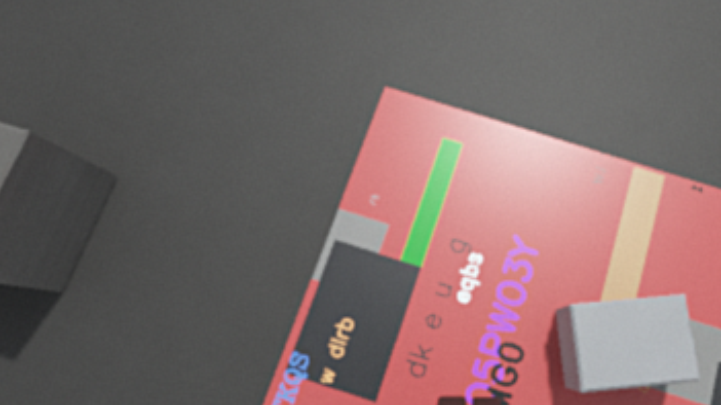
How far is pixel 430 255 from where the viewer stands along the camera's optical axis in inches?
7.81

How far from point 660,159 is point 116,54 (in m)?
0.25

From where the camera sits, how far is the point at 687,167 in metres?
0.22

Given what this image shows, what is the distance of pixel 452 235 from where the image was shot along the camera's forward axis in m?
0.20

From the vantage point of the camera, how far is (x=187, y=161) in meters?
0.26

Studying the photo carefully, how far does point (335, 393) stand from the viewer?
0.19m

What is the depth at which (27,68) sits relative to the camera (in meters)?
0.28

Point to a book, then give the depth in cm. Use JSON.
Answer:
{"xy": [578, 225], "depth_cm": 19.2}

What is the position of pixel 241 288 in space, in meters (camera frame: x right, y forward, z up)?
(-0.047, 0.238, -0.036)

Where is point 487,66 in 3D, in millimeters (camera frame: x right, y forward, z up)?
(60, 247, 63)

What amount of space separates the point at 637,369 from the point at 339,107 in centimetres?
16.6

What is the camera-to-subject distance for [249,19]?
0.27 m

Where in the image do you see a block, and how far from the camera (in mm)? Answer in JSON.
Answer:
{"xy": [627, 344], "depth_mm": 155}

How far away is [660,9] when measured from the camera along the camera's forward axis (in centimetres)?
24.1

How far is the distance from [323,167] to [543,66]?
0.11m
